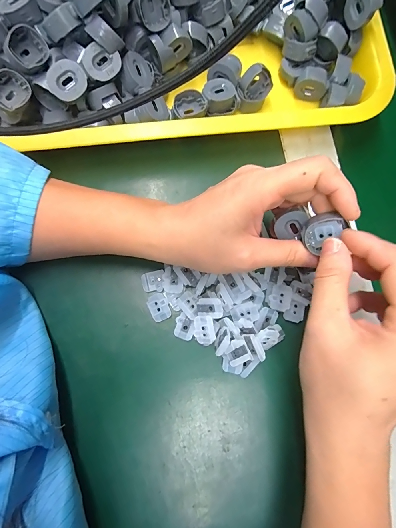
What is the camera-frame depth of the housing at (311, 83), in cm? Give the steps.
Opposite edges: (311, 66), (311, 101)
Actual size across the view: about 3.2 cm
Size in the image = 101 - 66 = 35 px
Focal length: about 290 px
Distance = focal length * actual size / size in the image = 290 * 3.2 / 35 = 26.5 cm
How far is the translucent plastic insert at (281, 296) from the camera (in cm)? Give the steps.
Opposite edges: (281, 283), (281, 312)
Actual size across the view: about 2.3 cm
Size in the image = 312 - 283 = 29 px
Distance = focal length * actual size / size in the image = 290 * 2.3 / 29 = 23.0 cm
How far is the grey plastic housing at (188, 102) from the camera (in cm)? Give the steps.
Opposite edges: (173, 104), (207, 104)
Actual size across the view: about 3.0 cm
Size in the image = 207 - 173 = 34 px
Distance = focal length * actual size / size in the image = 290 * 3.0 / 34 = 25.6 cm
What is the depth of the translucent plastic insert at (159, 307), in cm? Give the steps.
Opposite edges: (153, 293), (164, 320)
Actual size across the view: about 2.3 cm
Size in the image = sqrt((164 - 153)^2 + (320 - 293)^2) = 29 px
Distance = focal length * actual size / size in the image = 290 * 2.3 / 29 = 23.0 cm
